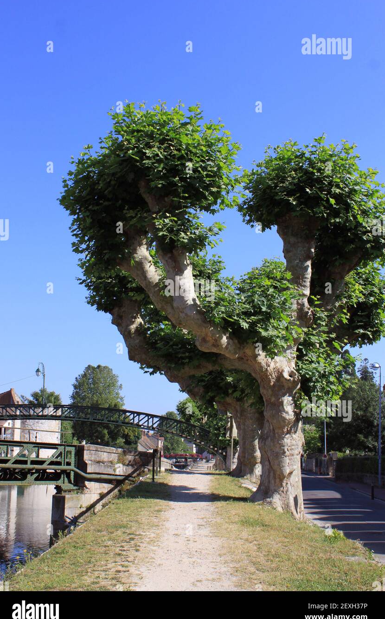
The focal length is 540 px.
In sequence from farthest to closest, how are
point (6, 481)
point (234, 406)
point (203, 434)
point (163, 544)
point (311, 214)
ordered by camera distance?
point (203, 434)
point (234, 406)
point (6, 481)
point (311, 214)
point (163, 544)

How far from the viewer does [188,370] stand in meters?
16.9

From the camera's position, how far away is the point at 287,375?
14.9 meters

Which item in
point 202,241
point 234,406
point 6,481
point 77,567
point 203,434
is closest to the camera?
point 77,567

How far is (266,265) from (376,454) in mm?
34502

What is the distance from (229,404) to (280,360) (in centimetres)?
953

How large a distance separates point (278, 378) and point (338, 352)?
3.91m

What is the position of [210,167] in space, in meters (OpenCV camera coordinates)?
(0.44, -3.37, 12.76)

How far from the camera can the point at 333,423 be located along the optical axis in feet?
196

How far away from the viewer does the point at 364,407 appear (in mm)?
53766

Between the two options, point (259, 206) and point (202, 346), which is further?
point (259, 206)

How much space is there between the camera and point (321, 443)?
6638 centimetres

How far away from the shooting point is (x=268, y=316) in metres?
13.6

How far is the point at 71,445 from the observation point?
23.1 metres

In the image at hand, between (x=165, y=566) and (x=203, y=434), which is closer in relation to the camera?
(x=165, y=566)

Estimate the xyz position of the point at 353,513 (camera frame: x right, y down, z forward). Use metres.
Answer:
(6.90, 8.73, 22.93)

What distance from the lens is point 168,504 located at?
15.0 metres

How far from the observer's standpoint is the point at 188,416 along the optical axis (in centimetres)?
4758

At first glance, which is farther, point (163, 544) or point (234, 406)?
point (234, 406)

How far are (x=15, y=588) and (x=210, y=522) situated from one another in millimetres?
6116

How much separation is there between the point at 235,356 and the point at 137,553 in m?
6.43

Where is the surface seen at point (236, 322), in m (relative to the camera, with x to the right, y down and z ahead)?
(1.11, 0.32, 13.54)

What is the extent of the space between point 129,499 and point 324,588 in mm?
9494
